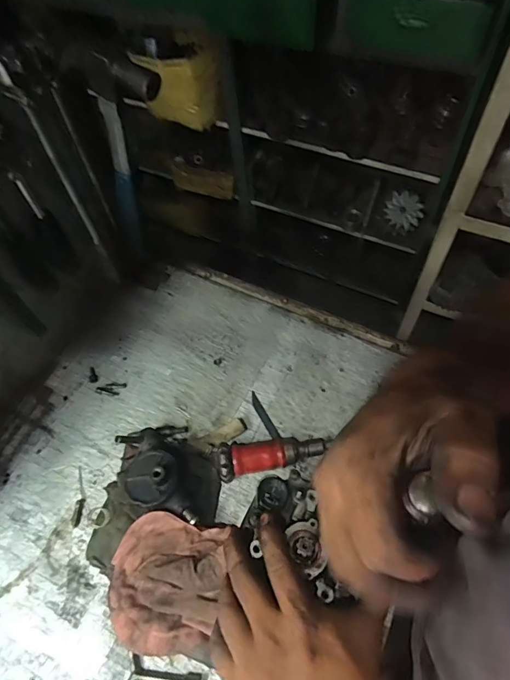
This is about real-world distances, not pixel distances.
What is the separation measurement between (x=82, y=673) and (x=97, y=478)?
0.686 feet

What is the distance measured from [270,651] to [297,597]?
4.1cm

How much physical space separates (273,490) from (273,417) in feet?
0.645

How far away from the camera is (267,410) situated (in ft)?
2.074

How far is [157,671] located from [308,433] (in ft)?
1.053

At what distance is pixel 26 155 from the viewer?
18.70 inches

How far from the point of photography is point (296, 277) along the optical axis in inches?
71.21

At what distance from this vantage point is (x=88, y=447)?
0.623 meters

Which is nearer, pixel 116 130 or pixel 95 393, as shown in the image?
pixel 116 130

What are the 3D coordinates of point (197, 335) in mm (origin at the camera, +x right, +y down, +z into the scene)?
(-92, -9, 693)

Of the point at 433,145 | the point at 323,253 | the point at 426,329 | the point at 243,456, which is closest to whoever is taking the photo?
the point at 243,456

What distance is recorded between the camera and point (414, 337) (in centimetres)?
137.8

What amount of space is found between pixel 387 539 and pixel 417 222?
139.6 cm

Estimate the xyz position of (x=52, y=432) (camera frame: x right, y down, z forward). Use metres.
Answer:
(-0.295, 0.134, 0.636)

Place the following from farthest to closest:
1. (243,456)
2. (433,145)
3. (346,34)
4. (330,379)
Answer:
1. (433,145)
2. (346,34)
3. (330,379)
4. (243,456)

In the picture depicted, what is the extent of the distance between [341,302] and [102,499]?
136.1 cm

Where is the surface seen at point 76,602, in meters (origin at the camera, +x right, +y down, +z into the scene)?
(-0.215, 0.315, 0.535)

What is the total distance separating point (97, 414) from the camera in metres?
0.644

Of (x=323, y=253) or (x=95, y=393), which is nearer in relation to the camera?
(x=95, y=393)

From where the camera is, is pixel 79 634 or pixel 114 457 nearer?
pixel 79 634

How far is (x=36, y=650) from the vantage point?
516mm

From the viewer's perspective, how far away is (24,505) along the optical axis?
1.943ft

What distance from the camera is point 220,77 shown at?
1.153 meters
